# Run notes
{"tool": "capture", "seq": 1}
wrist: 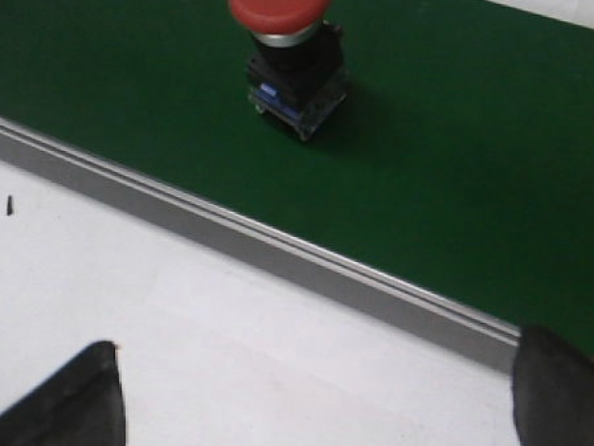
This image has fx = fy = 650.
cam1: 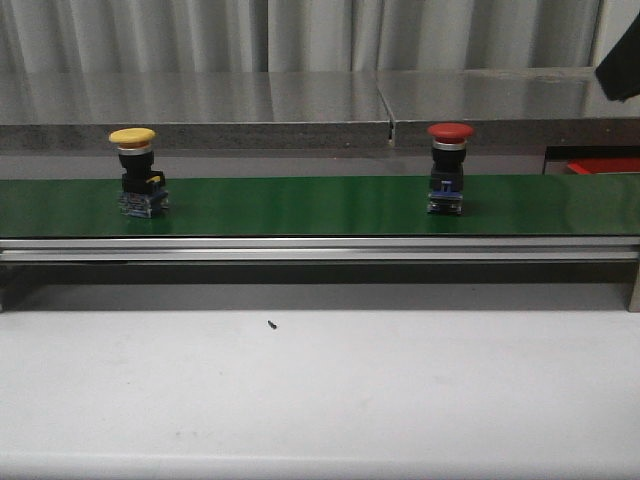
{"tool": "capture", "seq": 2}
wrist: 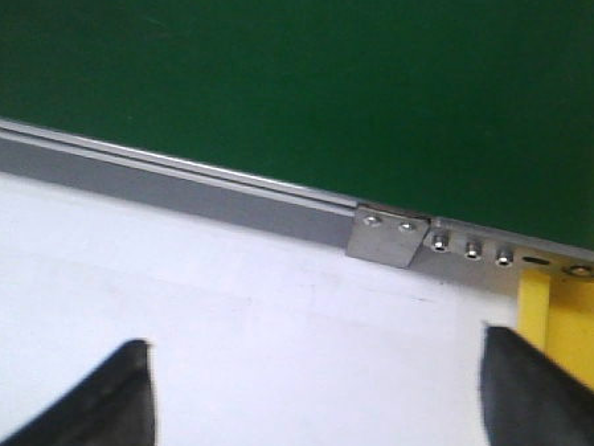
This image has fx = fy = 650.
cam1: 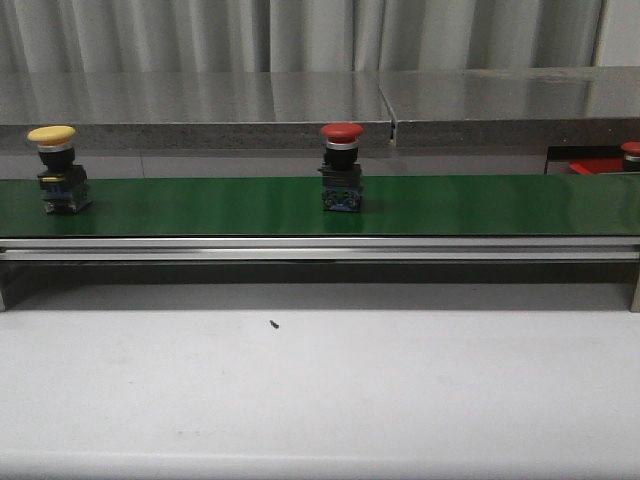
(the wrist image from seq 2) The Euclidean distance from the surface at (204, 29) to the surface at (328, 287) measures 14 centimetres.
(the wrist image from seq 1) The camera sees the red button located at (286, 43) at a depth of 24 centimetres.
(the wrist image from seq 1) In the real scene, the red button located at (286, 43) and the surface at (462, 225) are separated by 10 centimetres, point to point.
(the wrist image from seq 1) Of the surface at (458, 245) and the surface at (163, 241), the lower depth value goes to the surface at (458, 245).
